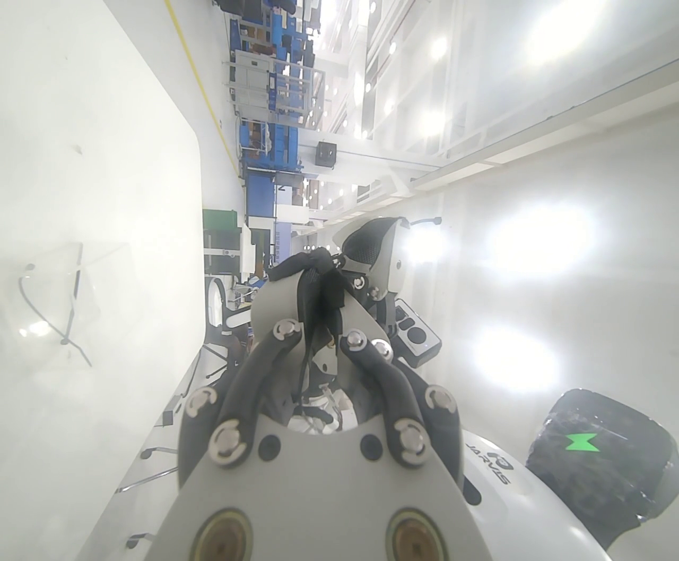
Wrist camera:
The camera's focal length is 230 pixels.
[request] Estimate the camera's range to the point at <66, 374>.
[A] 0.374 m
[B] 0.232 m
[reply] B
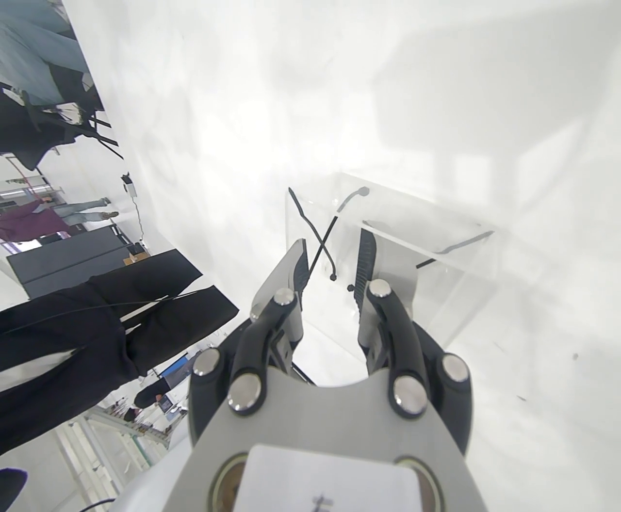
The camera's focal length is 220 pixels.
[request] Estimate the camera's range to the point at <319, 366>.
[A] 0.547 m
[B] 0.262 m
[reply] B
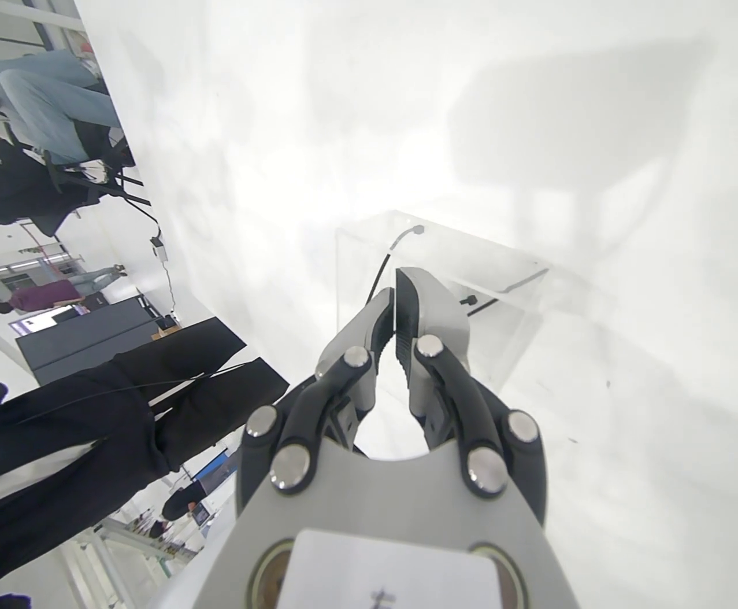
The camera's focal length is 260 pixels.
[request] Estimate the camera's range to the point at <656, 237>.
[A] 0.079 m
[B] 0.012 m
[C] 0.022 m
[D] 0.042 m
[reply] A
